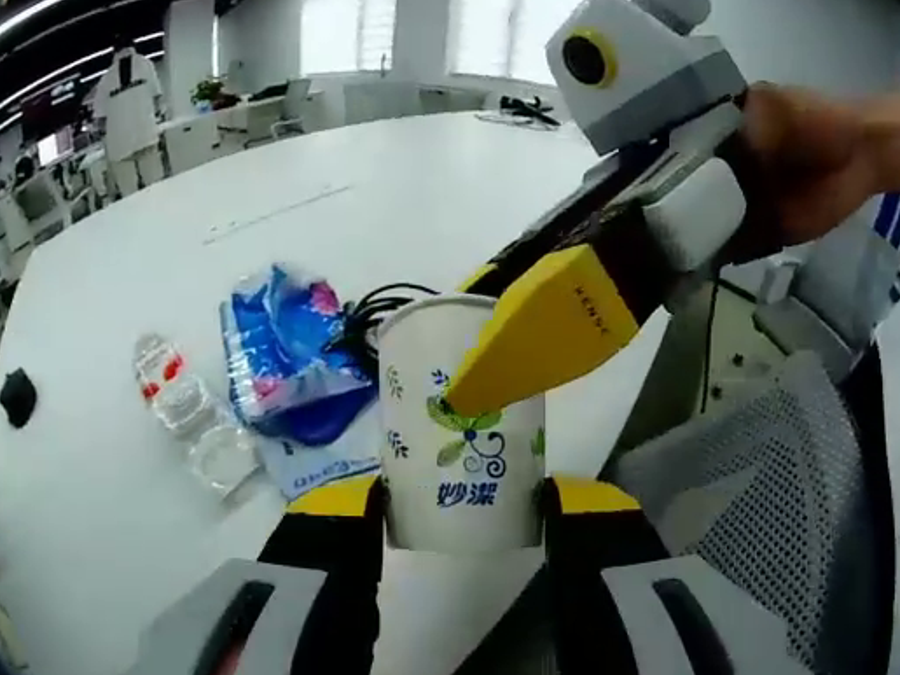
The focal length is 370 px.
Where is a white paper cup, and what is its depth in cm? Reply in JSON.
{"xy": [477, 478], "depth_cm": 9.5}
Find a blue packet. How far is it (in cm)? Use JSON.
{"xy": [285, 364], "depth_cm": 24.2}
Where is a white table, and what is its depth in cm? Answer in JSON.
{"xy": [329, 233], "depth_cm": 48.5}
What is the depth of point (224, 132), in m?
2.75
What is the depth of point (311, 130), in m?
2.87
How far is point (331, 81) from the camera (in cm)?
320.6
